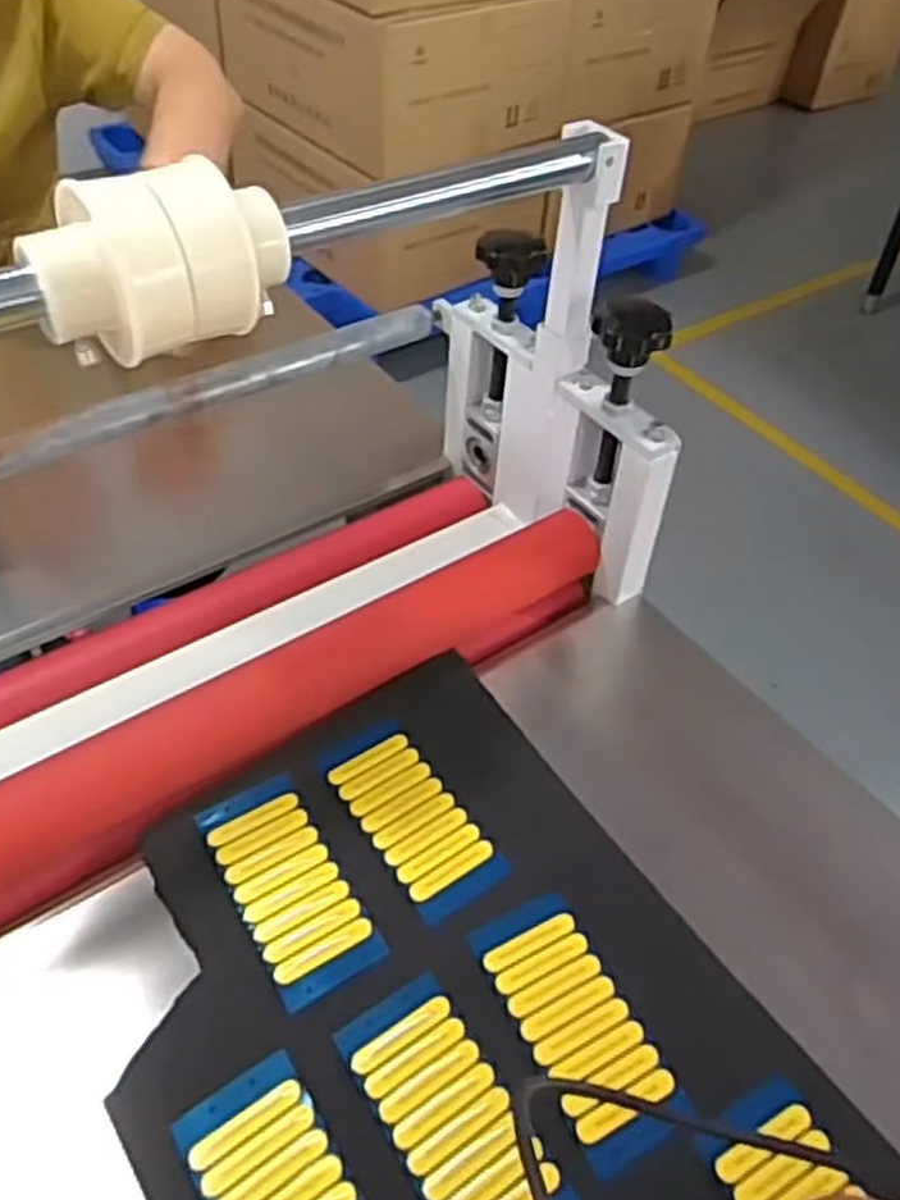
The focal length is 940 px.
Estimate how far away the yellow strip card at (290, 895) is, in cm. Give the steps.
Edge pixels: (237, 799), (341, 982)
Real size: about 11.3 cm
Size in the image = sqrt((341 - 237)^2 + (982 - 799)^2) = 210 px
Depth = focal length * real size / size in the image = 940 * 11.3 / 210 = 50.6 cm
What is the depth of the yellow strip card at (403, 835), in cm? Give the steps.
Edge pixels: (368, 745), (473, 894)
Real size: about 10.5 cm
Size in the image = sqrt((473 - 368)^2 + (894 - 745)^2) = 182 px
Depth = focal length * real size / size in the image = 940 * 10.5 / 182 = 54.2 cm
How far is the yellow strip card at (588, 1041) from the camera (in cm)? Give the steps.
Edge pixels: (508, 916), (630, 1128)
Real size: about 12.0 cm
Size in the image = sqrt((630 - 508)^2 + (1128 - 916)^2) = 245 px
Depth = focal length * real size / size in the image = 940 * 12.0 / 245 = 46.0 cm
